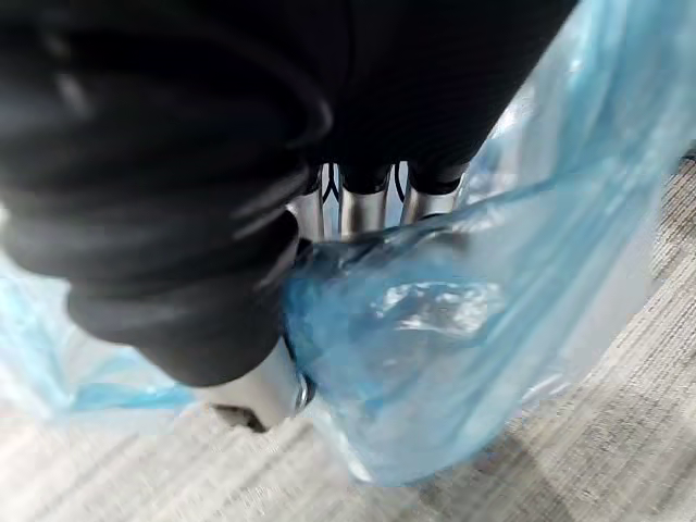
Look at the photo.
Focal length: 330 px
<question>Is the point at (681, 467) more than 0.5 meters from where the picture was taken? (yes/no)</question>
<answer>No.</answer>
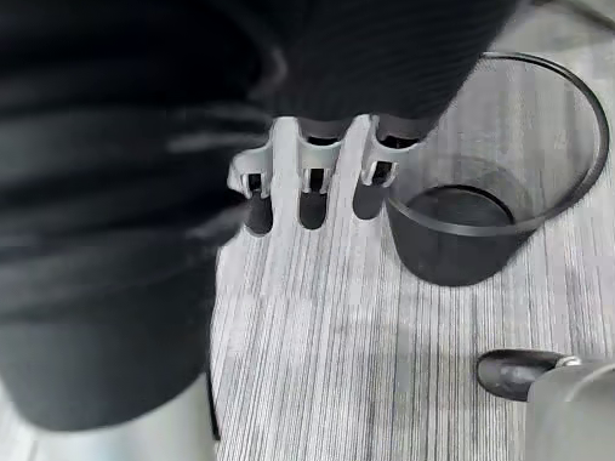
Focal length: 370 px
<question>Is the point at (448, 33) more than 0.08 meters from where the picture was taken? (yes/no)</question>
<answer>No.</answer>
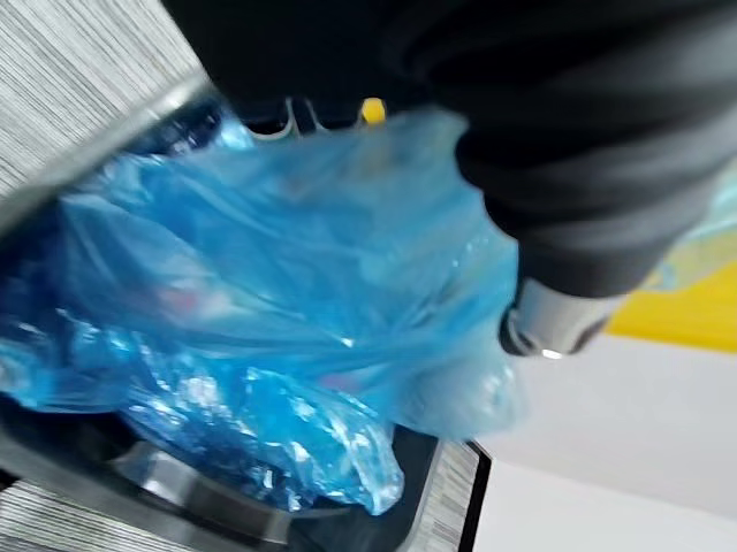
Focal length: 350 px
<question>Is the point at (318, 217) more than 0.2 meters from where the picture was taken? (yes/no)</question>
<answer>No.</answer>
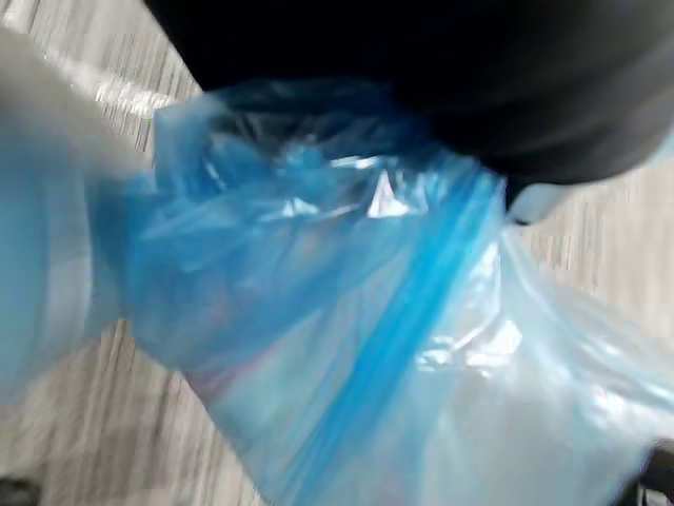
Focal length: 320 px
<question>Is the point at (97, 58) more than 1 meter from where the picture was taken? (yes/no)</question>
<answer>No.</answer>
